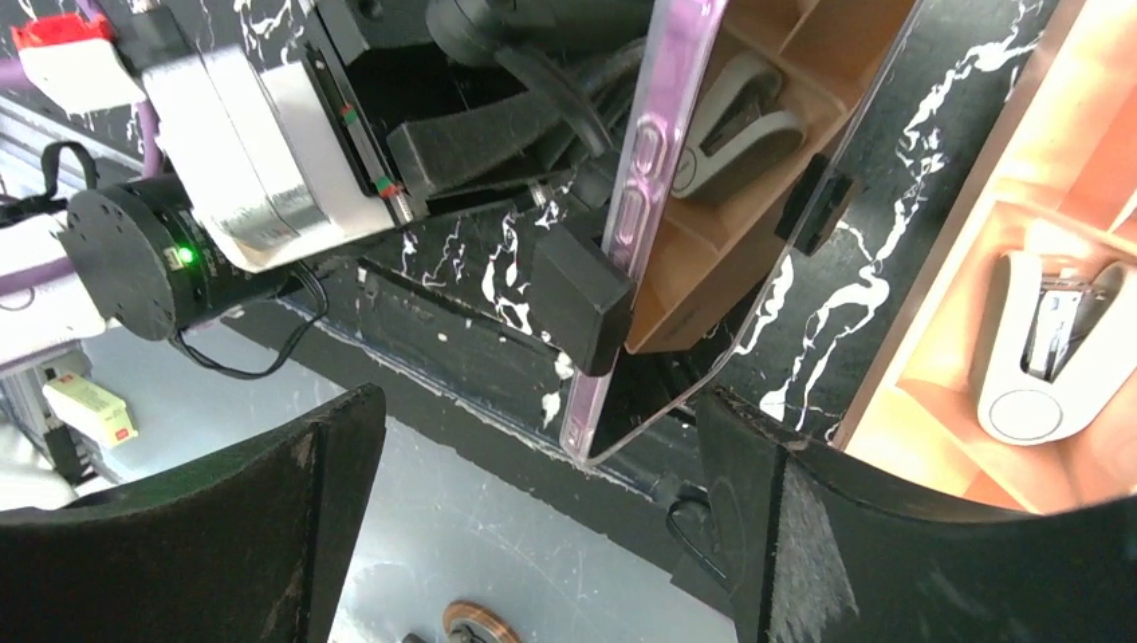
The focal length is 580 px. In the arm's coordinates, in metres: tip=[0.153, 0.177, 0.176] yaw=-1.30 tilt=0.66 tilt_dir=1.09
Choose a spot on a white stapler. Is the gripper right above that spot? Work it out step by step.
White stapler: pixel (1046, 348)
Spot straight below the gripper: (717, 236)
Error right in the picture ≈ 0.125 m
Error up in the picture ≈ -0.008 m
Picture right, in the arm's axes = (cos(yaw), sin(yaw)) = (cos(-1.30), sin(-1.30)) = (0.267, -0.964)
Picture up, in the arm's axes = (-sin(yaw), cos(yaw)) = (0.964, 0.267)
Move = error right × picture right + error up × picture up = 0.125 × (0.267, -0.964) + (-0.008) × (0.964, 0.267) = (0.026, -0.123) m
New position = tip + move = (0.153, 0.177) + (0.026, -0.123) = (0.179, 0.054) m
Distance to move = √(0.026² + (-0.123)²) = 0.126 m
Lined up (within 0.02 m)? 0.126 ≥ 0.02, so no
